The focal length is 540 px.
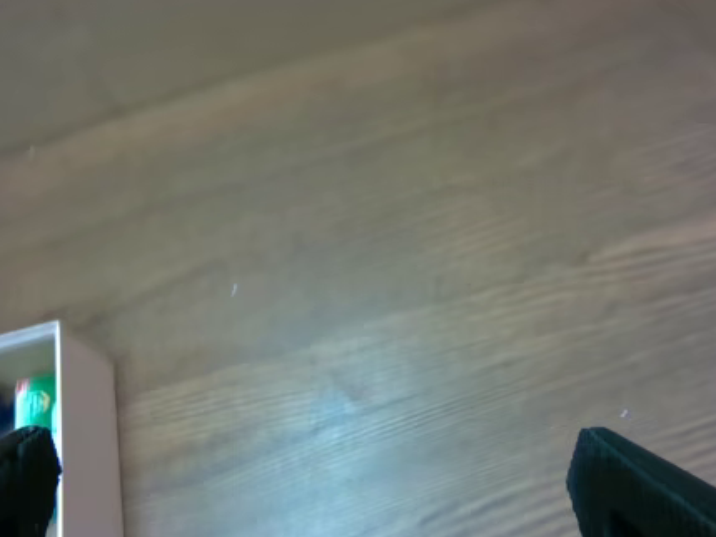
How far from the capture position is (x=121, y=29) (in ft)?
1.851

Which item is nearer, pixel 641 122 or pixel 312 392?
pixel 312 392

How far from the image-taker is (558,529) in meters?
0.421

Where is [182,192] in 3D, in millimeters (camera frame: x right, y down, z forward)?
(-198, -86, 592)

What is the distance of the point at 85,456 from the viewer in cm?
39.9

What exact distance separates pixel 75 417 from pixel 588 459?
15.94 inches

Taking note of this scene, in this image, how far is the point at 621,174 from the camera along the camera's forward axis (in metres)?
0.567

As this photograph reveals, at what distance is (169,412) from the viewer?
47.6cm

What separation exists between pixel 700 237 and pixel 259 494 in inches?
18.05

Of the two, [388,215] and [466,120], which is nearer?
[388,215]

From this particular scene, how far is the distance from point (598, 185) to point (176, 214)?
17.29 inches

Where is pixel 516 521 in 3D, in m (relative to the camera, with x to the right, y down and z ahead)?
(0.119, 0.192, 0.424)

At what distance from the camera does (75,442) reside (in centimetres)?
38.7

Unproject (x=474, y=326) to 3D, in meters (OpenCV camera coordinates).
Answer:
(0.103, 0.052, 0.500)

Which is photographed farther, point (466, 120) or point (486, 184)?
point (466, 120)

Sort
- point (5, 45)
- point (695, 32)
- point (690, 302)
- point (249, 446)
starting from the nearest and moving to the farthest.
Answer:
point (249, 446)
point (690, 302)
point (5, 45)
point (695, 32)

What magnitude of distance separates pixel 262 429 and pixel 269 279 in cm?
14.6

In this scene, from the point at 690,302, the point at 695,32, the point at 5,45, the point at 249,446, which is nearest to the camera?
the point at 249,446

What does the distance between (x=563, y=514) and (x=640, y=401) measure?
11.4cm

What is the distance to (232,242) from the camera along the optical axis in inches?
21.93

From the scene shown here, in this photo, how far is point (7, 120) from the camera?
1.992 ft

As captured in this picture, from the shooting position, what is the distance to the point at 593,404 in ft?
1.517

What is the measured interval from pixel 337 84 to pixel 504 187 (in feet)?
0.786
